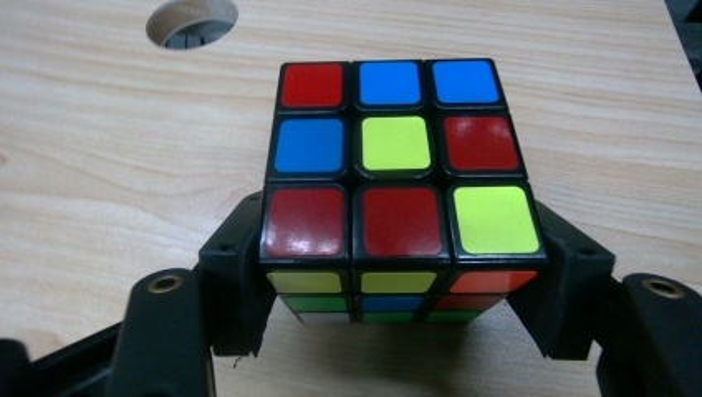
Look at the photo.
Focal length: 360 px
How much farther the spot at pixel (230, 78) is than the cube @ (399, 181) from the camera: 101 mm.
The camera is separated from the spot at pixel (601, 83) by 162 mm.
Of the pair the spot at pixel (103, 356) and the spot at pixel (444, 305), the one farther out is the spot at pixel (444, 305).
